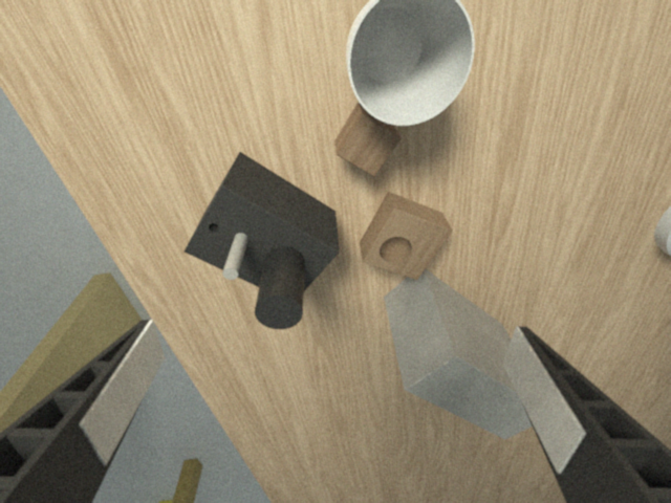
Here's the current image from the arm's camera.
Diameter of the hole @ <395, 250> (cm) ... 3.2cm
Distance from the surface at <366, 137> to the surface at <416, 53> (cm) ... 7.3cm
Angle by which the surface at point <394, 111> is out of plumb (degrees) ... 3 deg
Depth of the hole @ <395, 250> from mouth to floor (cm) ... 1.6cm
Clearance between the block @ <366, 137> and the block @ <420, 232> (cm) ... 3.7cm
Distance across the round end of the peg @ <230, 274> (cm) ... 1.0cm
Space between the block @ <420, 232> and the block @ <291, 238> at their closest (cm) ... 3.9cm
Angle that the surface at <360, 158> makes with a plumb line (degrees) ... 90 deg
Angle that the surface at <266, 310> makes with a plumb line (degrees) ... 90 deg
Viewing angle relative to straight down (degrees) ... 36 deg
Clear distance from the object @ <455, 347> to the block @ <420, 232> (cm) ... 1.5cm
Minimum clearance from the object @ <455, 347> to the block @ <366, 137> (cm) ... 14.0cm
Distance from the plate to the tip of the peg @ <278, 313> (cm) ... 5.9cm
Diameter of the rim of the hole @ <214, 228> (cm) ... 0.8cm
